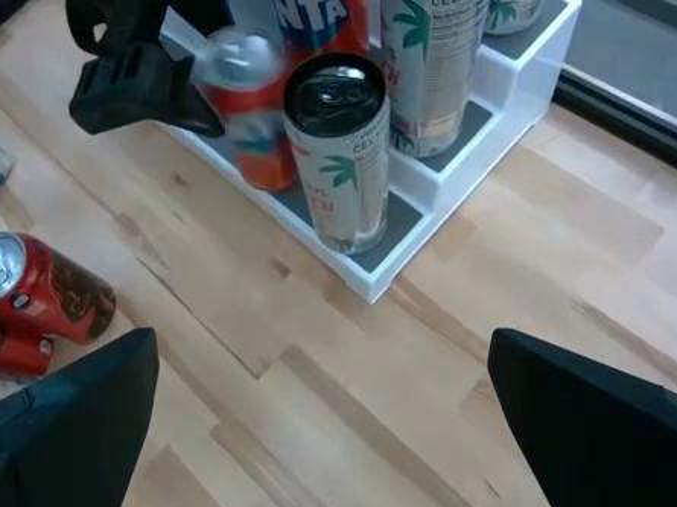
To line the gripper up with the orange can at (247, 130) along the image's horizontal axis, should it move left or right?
left
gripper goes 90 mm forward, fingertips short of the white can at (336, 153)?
yes
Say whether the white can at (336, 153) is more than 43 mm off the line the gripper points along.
no
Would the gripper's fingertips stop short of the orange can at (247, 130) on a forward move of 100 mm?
yes
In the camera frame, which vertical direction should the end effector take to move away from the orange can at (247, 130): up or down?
down
